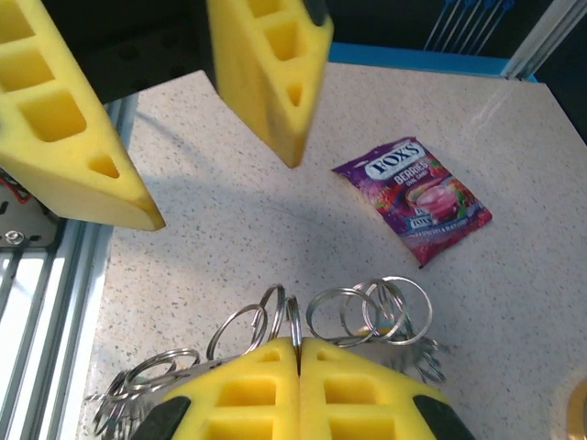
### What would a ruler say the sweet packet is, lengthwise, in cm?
15.9

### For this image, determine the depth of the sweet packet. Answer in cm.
42.4

